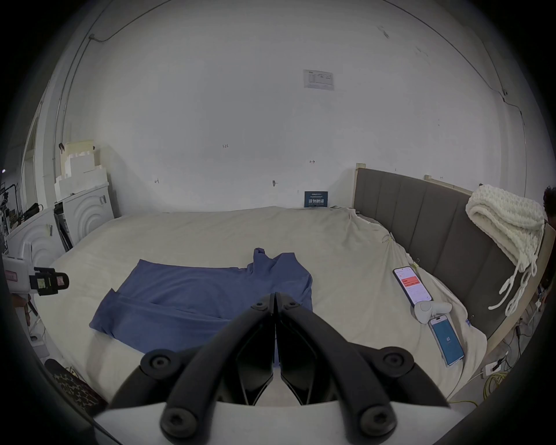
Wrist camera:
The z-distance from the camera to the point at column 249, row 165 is 1096 mm.
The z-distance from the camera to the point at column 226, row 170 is 1101 mm.
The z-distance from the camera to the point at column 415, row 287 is 365 mm.
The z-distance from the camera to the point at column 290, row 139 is 1037 mm.
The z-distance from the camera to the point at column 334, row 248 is 614 mm.
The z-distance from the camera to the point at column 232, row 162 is 1082 mm.
